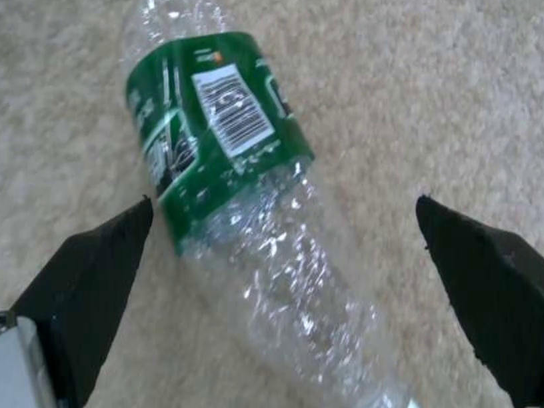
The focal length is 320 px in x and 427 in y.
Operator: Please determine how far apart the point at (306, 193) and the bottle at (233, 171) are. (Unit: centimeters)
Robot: 3.5 centimeters
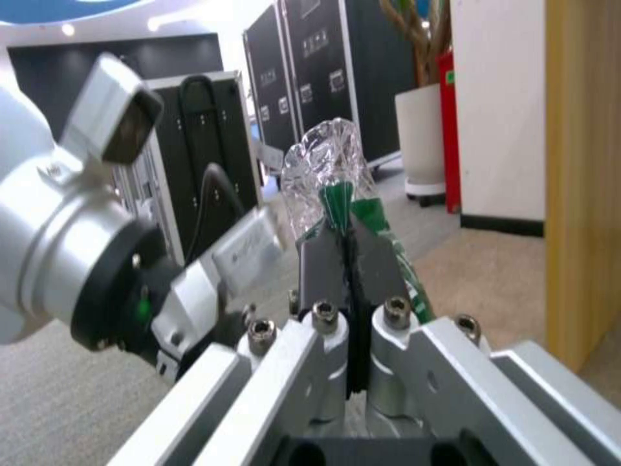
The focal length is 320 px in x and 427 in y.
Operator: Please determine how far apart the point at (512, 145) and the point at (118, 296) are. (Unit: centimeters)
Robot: 131.0 centimeters
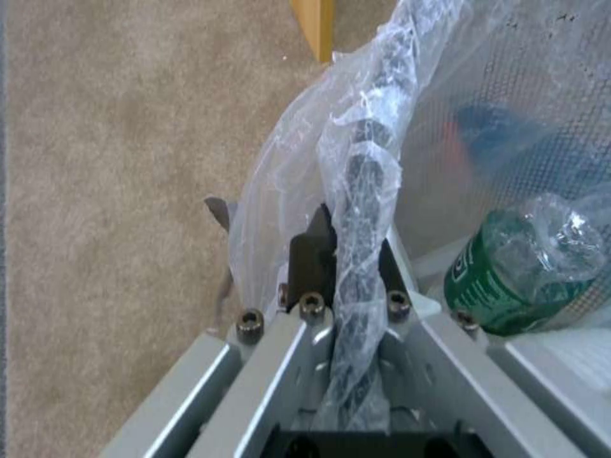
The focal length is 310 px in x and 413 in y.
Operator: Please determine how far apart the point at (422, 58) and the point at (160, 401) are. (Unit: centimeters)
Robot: 11.7 centimeters
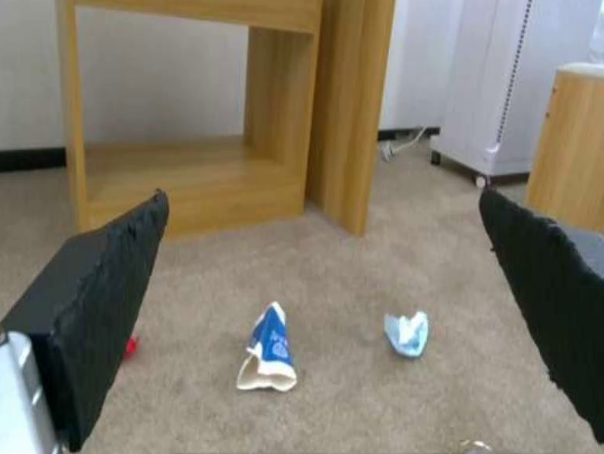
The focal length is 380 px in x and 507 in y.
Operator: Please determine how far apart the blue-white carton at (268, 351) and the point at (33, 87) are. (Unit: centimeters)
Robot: 97.0 centimeters
